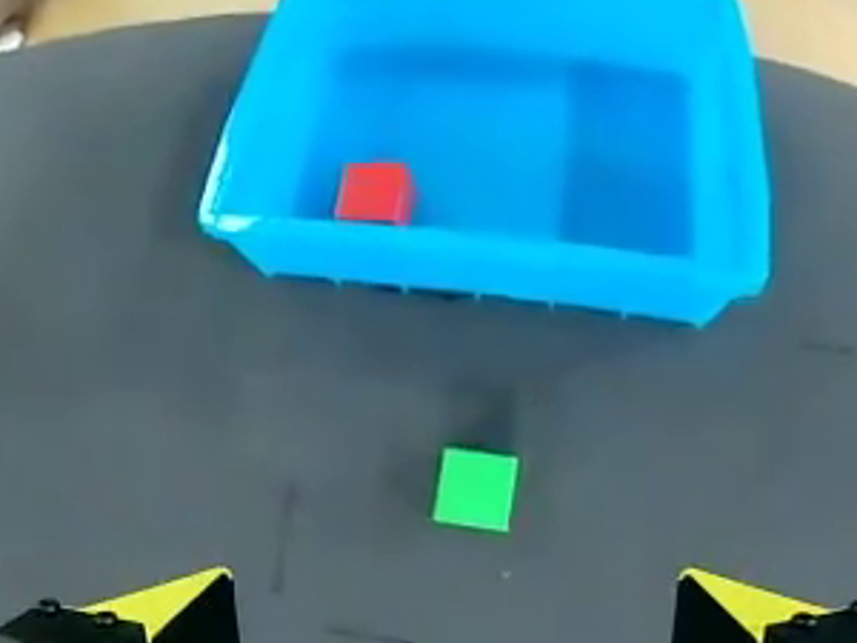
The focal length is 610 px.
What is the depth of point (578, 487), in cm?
26.3
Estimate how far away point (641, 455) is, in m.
0.265
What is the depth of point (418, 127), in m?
0.302
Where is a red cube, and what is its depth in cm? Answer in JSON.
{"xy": [378, 195], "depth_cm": 26.3}
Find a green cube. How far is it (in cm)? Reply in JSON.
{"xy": [475, 490], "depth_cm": 23.8}
